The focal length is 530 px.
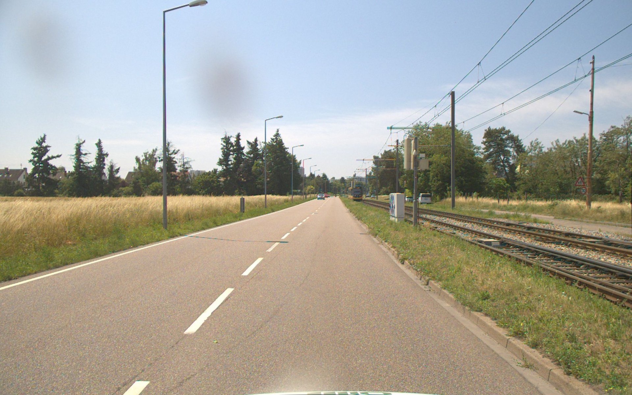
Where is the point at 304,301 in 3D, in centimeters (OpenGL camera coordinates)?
(-24, -151, -787)

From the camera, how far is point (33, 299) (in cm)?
774

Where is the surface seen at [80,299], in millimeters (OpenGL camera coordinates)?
(-3488, -1458, -7711)

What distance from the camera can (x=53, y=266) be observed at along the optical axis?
35.5ft

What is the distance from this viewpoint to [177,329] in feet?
19.7

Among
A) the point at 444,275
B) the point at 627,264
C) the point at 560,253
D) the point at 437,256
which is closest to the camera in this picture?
the point at 444,275

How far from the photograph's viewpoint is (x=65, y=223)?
15404 mm

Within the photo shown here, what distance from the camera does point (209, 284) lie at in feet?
30.2

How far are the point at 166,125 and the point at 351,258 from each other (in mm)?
10927

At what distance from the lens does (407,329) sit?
247 inches

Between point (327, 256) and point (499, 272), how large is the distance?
18.9 feet

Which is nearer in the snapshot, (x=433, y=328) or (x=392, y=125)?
(x=433, y=328)

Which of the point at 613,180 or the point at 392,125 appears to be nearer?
the point at 392,125

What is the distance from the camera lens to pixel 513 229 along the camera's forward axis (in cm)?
2382

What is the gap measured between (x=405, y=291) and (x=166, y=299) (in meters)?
3.76

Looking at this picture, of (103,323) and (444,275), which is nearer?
(103,323)

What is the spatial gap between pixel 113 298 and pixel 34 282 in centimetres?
227

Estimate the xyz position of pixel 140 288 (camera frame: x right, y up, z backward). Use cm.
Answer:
(-298, -148, -879)

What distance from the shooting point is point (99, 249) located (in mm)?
13314

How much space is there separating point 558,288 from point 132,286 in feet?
22.0

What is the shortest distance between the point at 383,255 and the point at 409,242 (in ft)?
2.50

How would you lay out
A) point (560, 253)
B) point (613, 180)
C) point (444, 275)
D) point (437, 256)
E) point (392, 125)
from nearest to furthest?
point (444, 275) < point (437, 256) < point (560, 253) < point (392, 125) < point (613, 180)

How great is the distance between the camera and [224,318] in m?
6.74
